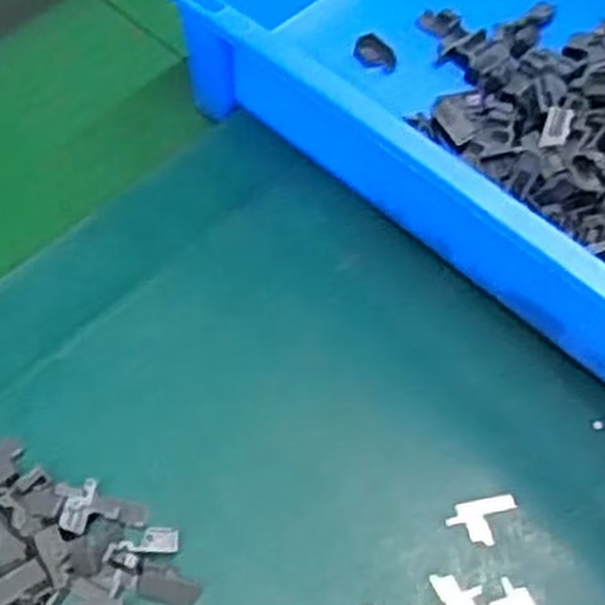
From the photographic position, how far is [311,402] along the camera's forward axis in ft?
1.215

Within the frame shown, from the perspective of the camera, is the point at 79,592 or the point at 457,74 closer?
the point at 79,592

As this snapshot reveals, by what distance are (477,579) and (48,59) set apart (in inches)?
13.38

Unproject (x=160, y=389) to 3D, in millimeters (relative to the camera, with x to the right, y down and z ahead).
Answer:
(-58, 36, 368)

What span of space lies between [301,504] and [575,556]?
0.101 m

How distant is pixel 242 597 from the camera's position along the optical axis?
0.327 meters

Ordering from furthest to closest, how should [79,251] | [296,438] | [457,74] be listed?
[457,74] → [79,251] → [296,438]

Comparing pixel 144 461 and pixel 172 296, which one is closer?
pixel 144 461

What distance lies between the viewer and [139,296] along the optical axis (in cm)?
39.2

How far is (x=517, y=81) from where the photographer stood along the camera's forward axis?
447mm

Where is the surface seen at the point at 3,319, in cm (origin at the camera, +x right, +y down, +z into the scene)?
(-13.0, 0.7, 38.6)

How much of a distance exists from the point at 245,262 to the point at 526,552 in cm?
16.4

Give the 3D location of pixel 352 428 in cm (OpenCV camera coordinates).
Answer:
(1.9, 5.0, 36.7)

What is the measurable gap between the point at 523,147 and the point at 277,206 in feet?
0.356

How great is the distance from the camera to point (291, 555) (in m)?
0.338

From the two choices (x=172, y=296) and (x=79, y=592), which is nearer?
(x=79, y=592)

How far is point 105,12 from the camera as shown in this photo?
1.653 feet

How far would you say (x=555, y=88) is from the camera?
1.439 ft

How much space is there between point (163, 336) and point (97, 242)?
57 millimetres

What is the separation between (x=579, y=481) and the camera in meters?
0.367

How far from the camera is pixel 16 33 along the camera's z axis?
1.631 feet

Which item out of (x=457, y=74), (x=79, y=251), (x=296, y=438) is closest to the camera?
(x=296, y=438)
